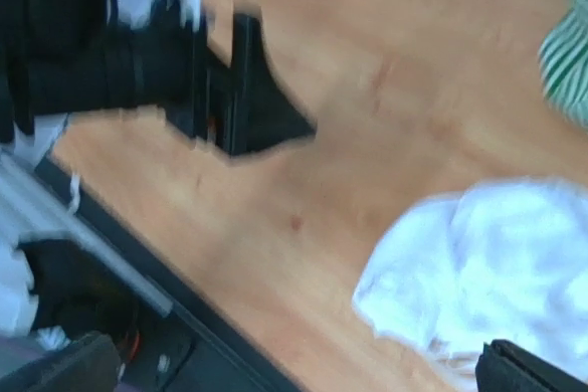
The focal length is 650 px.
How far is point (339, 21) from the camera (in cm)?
72.0
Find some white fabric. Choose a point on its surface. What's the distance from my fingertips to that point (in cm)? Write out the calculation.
Where the fingertips would meet: pixel (292, 343), depth: about 14.9 cm
White fabric: pixel (511, 259), depth: about 53.0 cm
Ahead = object depth - fingertip depth = 53.0 - 14.9 = 38.1 cm
Right of the fingertips: about 17.7 cm
Down from the fingertips: about -2.5 cm
Total distance = sqrt(ahead^2 + right^2 + down^2) = sqrt(38.1^2 + 17.7^2 + (-2.5)^2) = 42.1 cm
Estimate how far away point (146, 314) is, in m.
0.714
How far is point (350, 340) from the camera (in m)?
0.616
